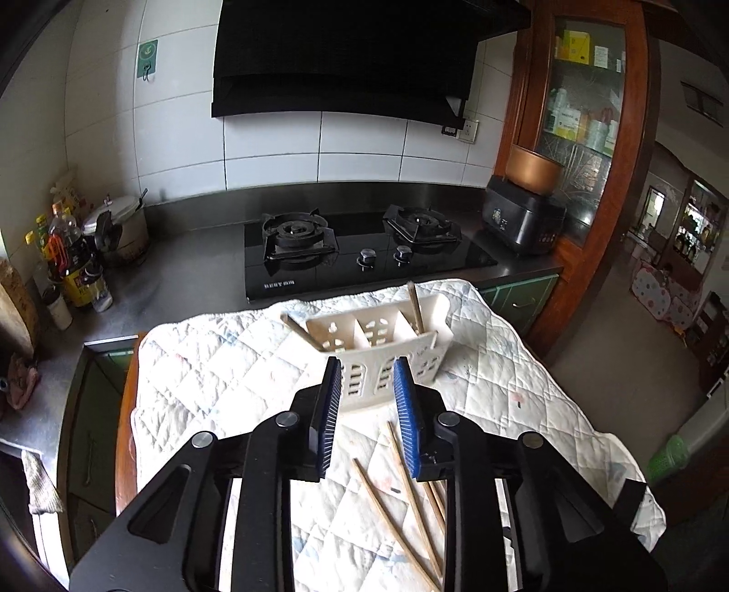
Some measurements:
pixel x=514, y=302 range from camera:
35 inches
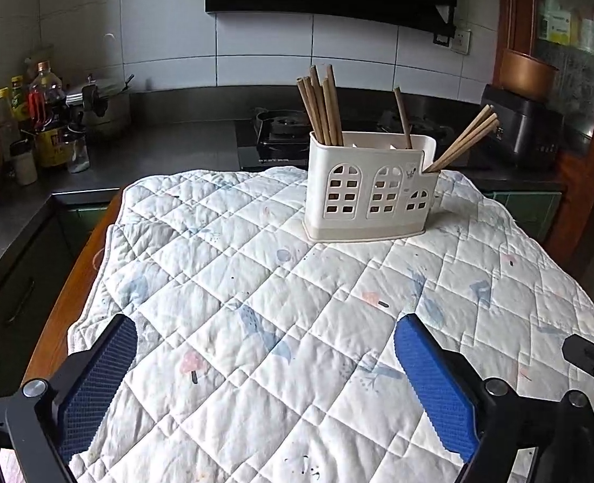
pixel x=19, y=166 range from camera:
23 inches
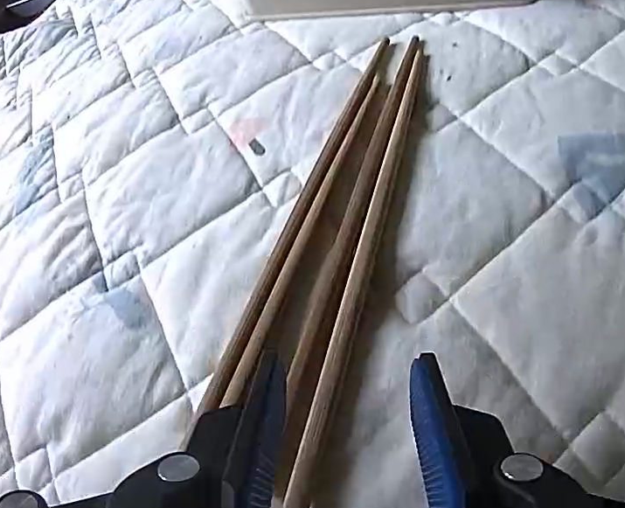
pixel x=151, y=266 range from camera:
9 inches
